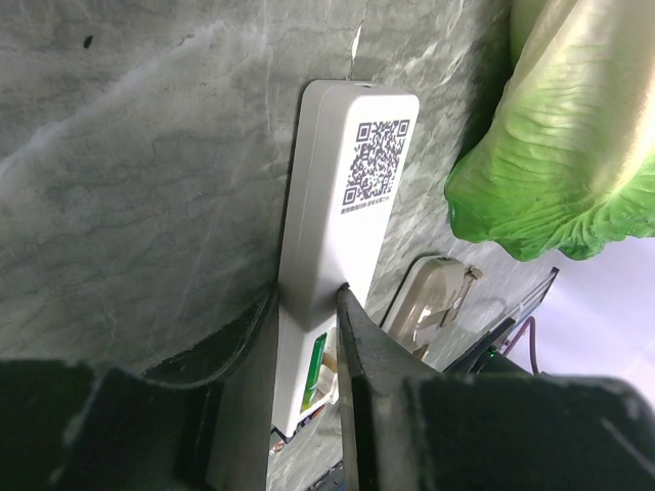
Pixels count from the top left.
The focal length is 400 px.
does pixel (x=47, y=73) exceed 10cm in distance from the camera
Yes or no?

No.

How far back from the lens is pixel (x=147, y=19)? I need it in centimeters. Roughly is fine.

8cm.

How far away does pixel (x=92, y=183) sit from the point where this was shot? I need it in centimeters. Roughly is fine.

9cm.

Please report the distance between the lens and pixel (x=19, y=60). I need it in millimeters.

69mm.

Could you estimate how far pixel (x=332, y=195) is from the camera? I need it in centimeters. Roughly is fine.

12cm.

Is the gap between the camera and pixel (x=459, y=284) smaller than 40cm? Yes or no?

Yes.

